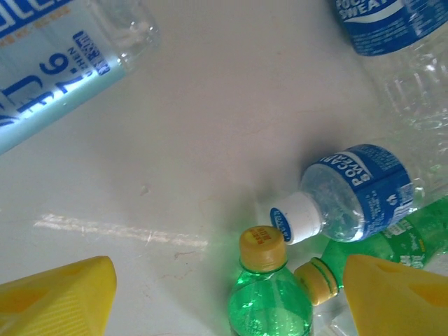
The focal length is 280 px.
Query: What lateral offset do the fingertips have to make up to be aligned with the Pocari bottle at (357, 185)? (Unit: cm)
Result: Looks like 8.3 cm right.
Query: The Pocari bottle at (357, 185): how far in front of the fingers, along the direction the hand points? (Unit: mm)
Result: About 84 mm along the axis.
